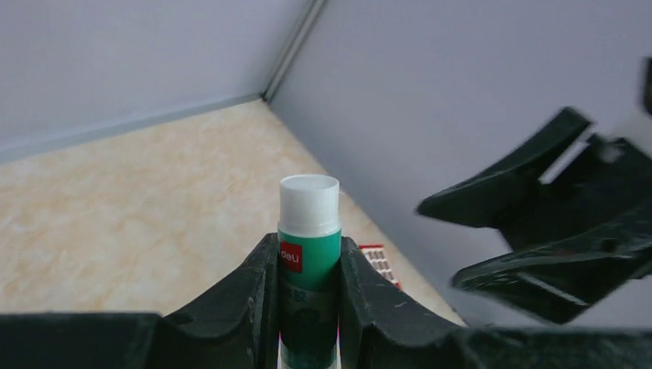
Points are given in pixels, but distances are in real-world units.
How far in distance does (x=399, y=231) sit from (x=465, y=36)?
41.0cm

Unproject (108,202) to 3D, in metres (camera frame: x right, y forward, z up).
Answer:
(-0.324, 0.570, -0.027)

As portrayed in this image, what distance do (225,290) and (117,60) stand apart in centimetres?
60.9

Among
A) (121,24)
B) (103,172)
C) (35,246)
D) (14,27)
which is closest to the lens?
(14,27)

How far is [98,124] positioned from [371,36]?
53.0 centimetres

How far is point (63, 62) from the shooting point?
51.8 cm

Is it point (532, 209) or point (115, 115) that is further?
point (115, 115)

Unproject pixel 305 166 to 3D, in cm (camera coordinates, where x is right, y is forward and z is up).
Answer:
(-4.6, 85.7, 3.9)

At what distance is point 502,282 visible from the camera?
9.13 inches

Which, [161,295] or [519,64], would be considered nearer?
[161,295]

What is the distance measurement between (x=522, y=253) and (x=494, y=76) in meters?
0.547

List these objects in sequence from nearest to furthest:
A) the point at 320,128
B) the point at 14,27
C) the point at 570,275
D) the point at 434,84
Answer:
the point at 570,275 → the point at 14,27 → the point at 434,84 → the point at 320,128

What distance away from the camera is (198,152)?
0.722 m

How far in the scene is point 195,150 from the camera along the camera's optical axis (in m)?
0.723

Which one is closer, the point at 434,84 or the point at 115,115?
the point at 115,115

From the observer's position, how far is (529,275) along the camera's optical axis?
0.755 feet

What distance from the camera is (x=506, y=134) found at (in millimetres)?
712

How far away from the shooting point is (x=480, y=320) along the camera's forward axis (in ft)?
2.815

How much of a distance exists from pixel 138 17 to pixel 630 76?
71.3cm

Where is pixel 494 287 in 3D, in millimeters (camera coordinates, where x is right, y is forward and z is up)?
(99, 234, -61)

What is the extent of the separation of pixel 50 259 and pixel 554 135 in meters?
0.561

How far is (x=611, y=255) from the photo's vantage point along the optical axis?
212 mm

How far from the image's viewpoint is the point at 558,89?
649 mm
